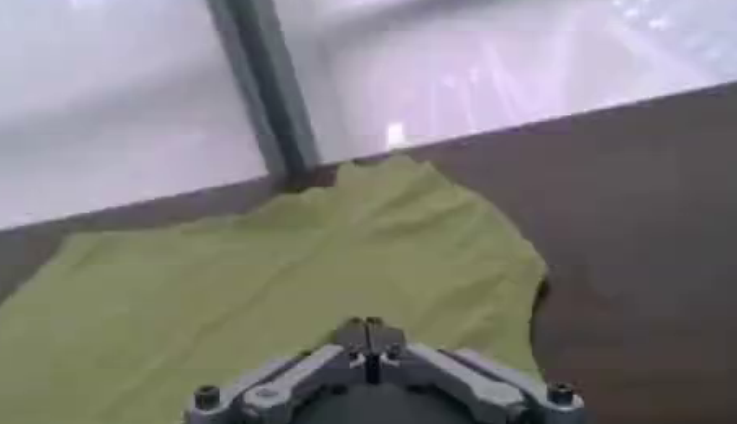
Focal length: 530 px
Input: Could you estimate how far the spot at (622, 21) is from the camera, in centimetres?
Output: around 79.6 centimetres
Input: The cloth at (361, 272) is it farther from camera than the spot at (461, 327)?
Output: yes
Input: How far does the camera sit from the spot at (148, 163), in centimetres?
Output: around 96.2 centimetres
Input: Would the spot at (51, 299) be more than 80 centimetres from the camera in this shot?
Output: no
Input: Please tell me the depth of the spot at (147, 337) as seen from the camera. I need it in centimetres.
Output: around 44.7 centimetres
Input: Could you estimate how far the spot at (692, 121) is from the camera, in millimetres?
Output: around 550 millimetres
